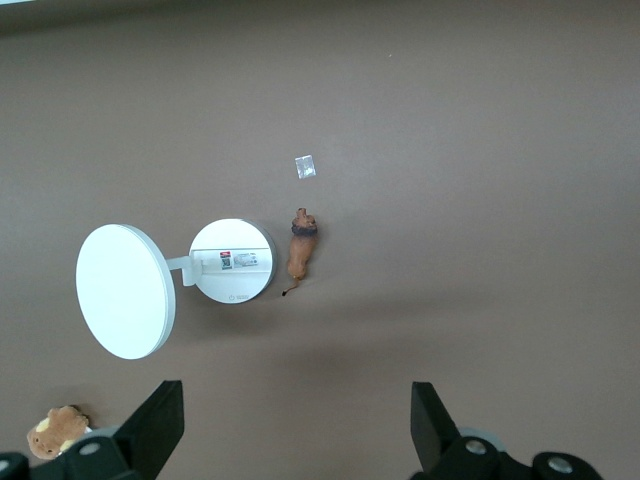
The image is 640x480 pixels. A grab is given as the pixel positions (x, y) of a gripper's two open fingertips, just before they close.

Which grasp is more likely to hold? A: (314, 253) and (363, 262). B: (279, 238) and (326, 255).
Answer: B

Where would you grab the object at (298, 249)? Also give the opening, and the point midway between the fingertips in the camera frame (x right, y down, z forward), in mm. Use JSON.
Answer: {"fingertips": [[284, 242], [322, 248]], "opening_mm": 52, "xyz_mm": [-26, 1, 515]}

